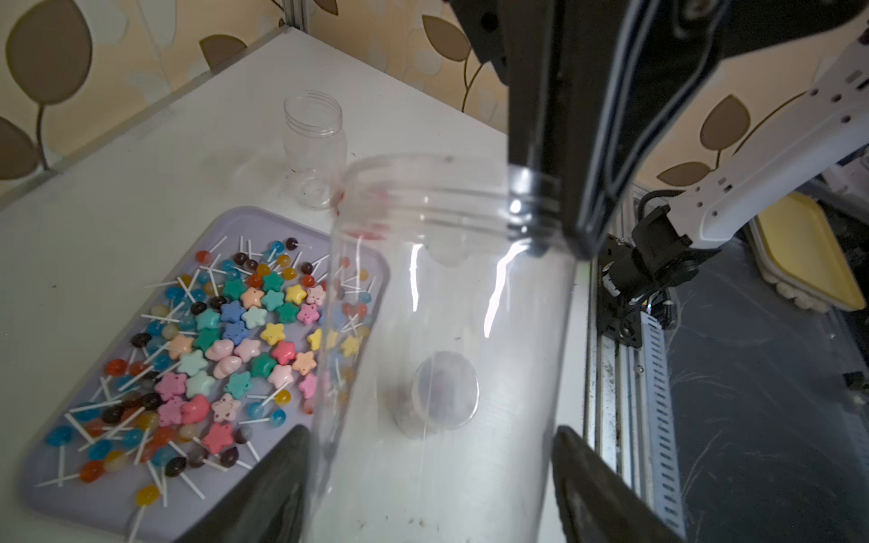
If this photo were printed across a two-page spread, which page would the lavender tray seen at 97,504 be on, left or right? left
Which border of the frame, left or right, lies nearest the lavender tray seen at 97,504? left
